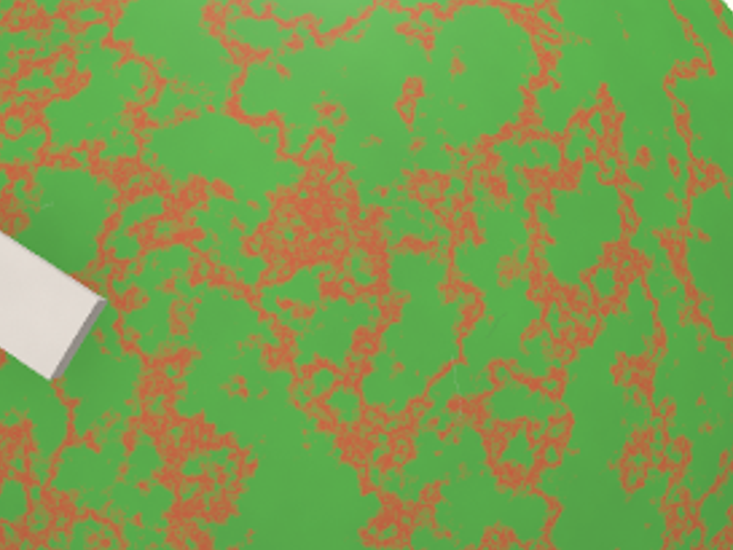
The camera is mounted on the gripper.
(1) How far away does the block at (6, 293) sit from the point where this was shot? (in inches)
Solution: Its depth is about 7.6 inches.
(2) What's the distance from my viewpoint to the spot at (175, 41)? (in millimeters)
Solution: Approximately 234 millimeters.
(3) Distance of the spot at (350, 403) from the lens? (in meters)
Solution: About 0.237 meters from the camera.
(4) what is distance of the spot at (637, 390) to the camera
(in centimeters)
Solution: Around 26.9 centimeters.
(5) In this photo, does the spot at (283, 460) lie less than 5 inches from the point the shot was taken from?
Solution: Nope
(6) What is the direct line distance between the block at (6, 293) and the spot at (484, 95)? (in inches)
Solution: Roughly 8.1 inches.
